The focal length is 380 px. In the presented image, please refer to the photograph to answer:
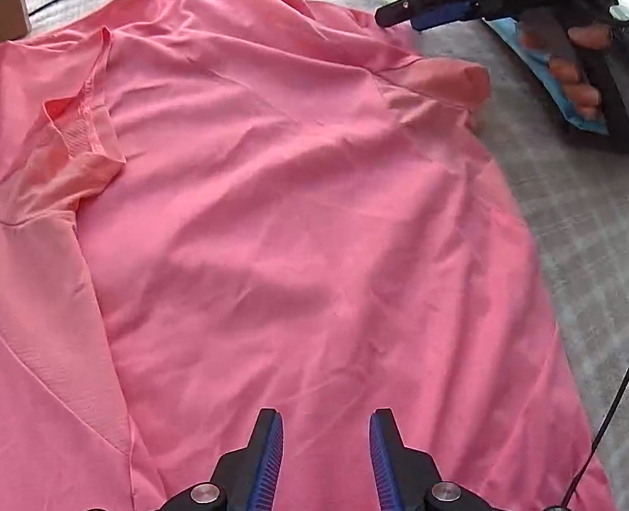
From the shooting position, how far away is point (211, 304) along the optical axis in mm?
149

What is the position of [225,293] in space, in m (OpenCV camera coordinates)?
(-0.036, 0.015, 0.152)

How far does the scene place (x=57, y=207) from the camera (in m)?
0.150

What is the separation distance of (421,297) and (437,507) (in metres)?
0.122

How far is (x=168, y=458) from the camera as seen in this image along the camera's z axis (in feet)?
0.399

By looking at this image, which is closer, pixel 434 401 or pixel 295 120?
pixel 434 401

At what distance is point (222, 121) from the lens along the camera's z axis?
194 mm

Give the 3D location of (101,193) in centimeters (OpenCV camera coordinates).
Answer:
(-9.9, -3.3, 15.8)

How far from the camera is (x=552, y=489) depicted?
15.2 centimetres

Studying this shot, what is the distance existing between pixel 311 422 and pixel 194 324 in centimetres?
6.0

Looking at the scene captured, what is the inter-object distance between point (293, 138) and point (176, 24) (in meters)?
0.139

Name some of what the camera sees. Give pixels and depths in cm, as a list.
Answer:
- checked grey blanket (569, 223): 22.7 cm
- pink T-shirt (272, 248): 16.6 cm
- sleeve (75, 161): 16.8 cm

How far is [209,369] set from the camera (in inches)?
5.47

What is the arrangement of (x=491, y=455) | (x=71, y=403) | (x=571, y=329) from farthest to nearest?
(x=571, y=329) → (x=491, y=455) → (x=71, y=403)

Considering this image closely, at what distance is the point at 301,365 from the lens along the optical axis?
0.147 metres

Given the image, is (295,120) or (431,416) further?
(295,120)

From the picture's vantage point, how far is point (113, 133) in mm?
179

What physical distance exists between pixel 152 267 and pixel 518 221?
0.674 ft
